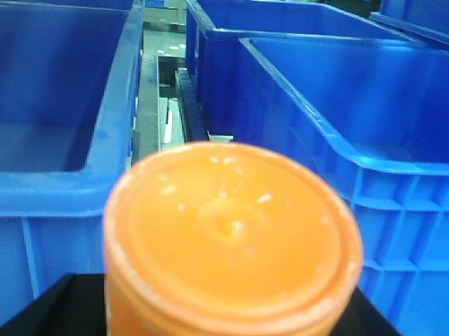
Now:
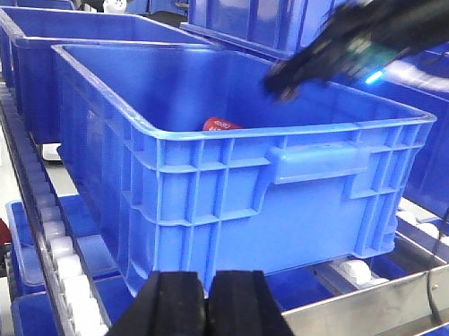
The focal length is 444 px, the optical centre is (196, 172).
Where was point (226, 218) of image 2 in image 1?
[427, 268]
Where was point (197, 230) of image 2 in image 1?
[387, 277]
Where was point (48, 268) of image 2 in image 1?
hidden
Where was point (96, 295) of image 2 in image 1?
hidden
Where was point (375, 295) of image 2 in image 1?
out of view
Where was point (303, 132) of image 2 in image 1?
out of view
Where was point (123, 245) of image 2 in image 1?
hidden
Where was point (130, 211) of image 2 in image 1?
hidden
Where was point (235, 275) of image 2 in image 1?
on the gripper
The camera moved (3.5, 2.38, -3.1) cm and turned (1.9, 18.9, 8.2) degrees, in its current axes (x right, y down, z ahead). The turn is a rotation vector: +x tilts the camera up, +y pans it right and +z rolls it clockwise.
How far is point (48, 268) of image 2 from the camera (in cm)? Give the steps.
In image 1: hidden, so can't triangulate
Depth ≈ 43.6 cm
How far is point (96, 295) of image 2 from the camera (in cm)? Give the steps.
In image 1: hidden, so can't triangulate
Depth ≈ 40.2 cm
